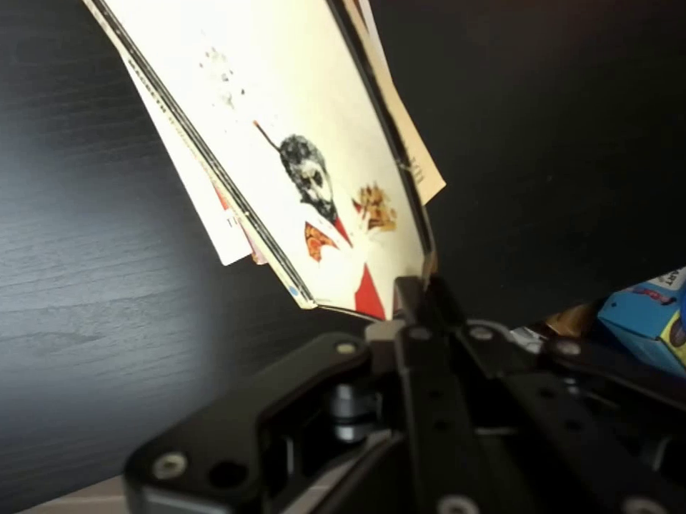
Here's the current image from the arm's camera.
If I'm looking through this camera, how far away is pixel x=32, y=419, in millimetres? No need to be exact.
I'd estimate 283 millimetres.
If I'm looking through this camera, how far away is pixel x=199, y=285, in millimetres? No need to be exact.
I'd estimate 304 millimetres.
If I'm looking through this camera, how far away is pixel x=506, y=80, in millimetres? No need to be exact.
I'd estimate 360 millimetres.
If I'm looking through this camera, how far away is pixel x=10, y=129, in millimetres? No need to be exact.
I'd estimate 242 millimetres.
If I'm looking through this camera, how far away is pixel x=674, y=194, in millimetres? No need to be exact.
I'd estimate 471 millimetres.
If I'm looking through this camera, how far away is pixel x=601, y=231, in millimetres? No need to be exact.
I'd estimate 444 millimetres.
